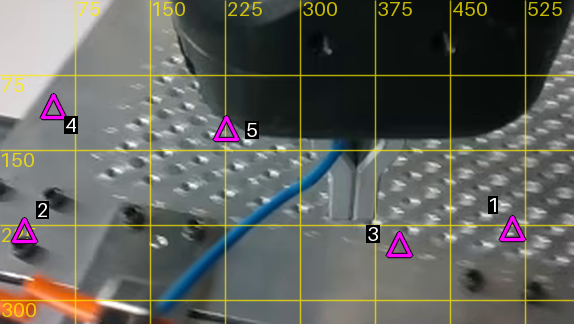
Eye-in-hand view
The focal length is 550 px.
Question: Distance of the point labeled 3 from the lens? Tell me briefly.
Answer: Roughly 28.8 centimetres.

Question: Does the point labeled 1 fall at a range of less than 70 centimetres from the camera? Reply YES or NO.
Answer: YES

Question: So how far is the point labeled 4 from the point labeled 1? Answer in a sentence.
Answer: That's roughly 27.1 centimetres.

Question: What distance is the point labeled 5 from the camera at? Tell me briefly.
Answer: Somewhere near 33.3 centimetres.

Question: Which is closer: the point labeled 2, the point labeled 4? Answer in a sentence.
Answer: The point labeled 2 is nearer the lens.

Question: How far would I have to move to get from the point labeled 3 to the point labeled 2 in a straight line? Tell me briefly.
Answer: Roughly 18.6 centimetres in a straight line.

